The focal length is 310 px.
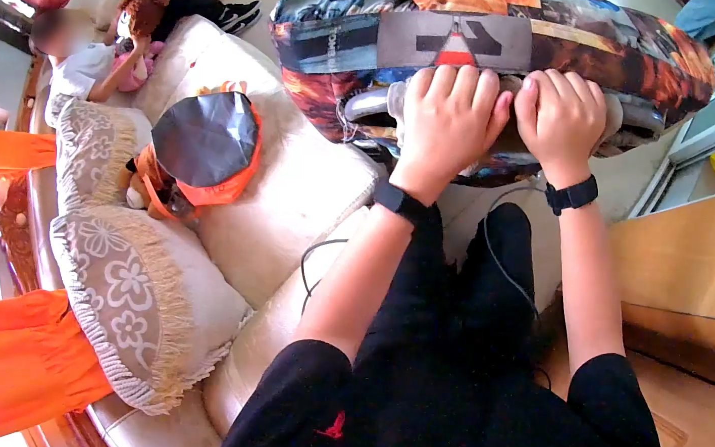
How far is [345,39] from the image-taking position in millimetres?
267

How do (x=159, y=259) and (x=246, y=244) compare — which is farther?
(x=246, y=244)

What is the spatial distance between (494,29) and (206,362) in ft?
2.74

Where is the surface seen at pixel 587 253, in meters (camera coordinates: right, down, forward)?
(0.233, 0.027, 0.252)

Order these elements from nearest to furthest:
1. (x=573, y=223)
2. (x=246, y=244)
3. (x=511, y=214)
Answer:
1. (x=573, y=223)
2. (x=511, y=214)
3. (x=246, y=244)

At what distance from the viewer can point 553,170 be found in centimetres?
27.3

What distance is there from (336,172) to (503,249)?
453 millimetres

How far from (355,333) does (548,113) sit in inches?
11.44

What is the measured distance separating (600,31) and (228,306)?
38.21 inches

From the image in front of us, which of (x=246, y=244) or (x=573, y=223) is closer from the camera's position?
(x=573, y=223)

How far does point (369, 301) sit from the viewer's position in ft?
1.03

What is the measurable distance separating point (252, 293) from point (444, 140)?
0.74m

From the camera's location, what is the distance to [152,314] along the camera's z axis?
0.57 meters

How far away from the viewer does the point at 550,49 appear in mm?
223

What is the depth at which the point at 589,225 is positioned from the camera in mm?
251

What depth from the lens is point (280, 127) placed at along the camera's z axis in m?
0.83

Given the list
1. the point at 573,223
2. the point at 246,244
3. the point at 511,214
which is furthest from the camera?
the point at 246,244

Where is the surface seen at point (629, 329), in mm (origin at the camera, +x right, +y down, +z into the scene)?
(570, 217, 437)

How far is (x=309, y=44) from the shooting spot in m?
0.27

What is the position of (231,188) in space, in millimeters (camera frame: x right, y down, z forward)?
(-347, -100, 806)

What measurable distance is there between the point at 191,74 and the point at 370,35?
1101mm

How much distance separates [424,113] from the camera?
0.26 meters
